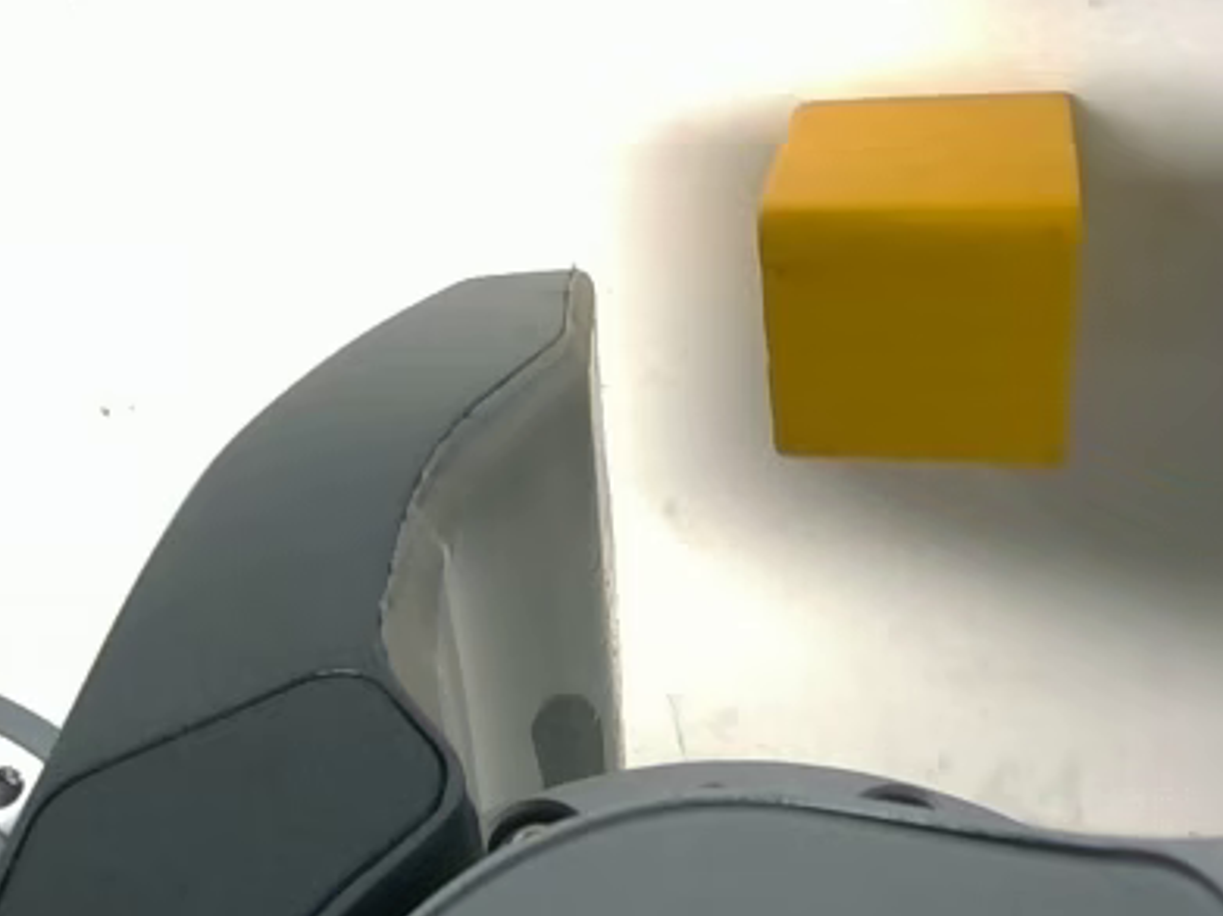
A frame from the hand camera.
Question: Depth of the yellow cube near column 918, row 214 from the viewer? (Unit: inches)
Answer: Looks like 6.1 in.

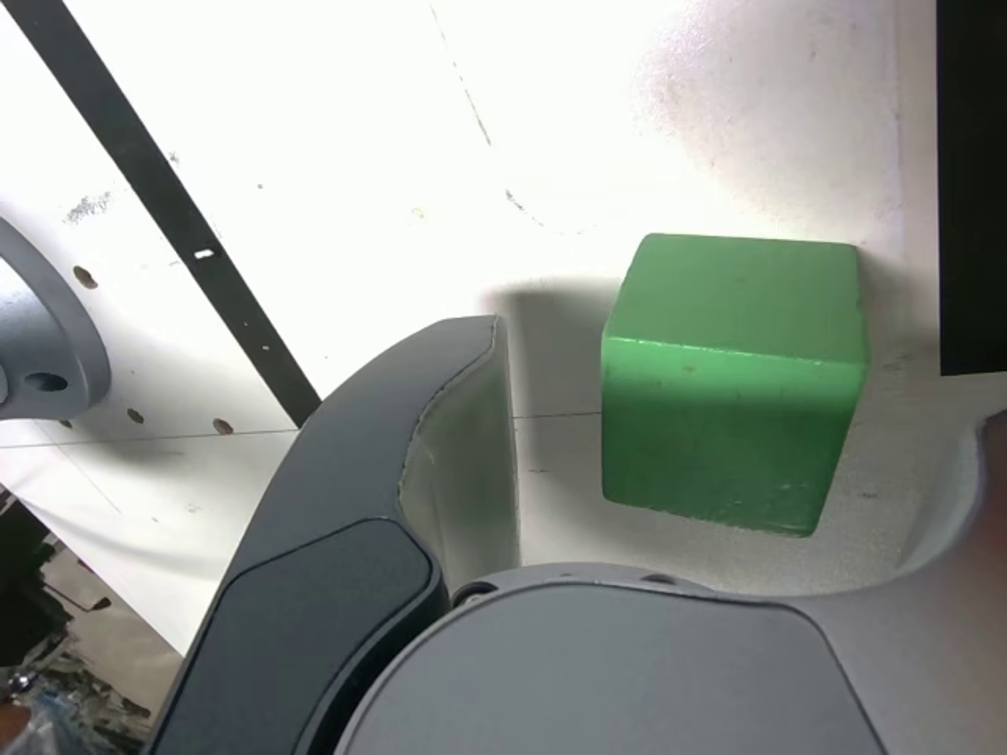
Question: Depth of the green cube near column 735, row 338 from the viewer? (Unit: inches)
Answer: Looks like 3.8 in.

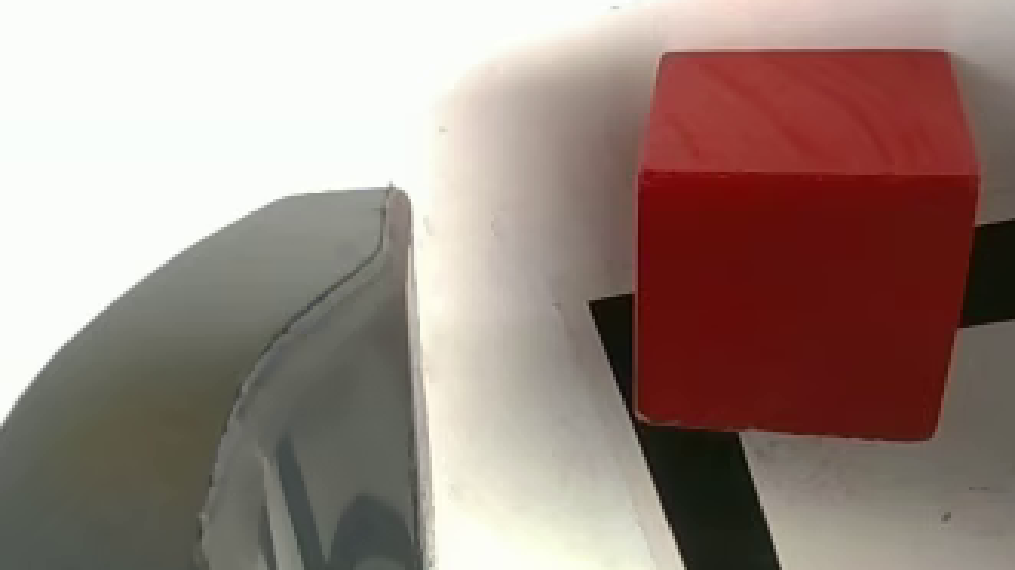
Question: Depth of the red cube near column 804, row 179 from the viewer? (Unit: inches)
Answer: Looks like 5.7 in.

